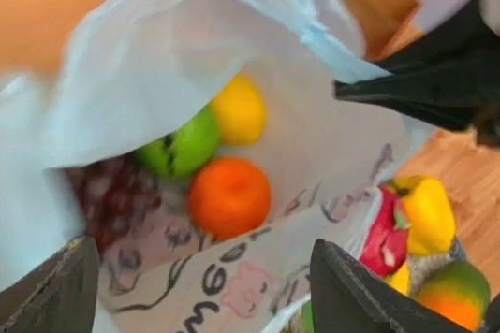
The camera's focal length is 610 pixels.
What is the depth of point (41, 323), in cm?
9.8
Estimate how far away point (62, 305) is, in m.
0.11
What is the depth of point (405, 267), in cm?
59.2
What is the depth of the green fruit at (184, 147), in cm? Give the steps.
Actual span ≈ 6.9 cm
Edge pixels: (150, 170), (218, 127)
Span in pixels = √((218 - 150)² + (170 - 127)²) = 80 px
Distance from the camera = focal length · actual span / span in pixels = 610 · 6.9 / 80 = 52.6 cm
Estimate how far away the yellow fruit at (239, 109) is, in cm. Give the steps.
Actual span ≈ 4.2 cm
Edge pixels: (216, 118), (263, 102)
Span in pixels = √((263 - 216)² + (118 - 102)²) = 50 px
Distance from the camera = focal length · actual span / span in pixels = 610 · 4.2 / 50 = 51.2 cm
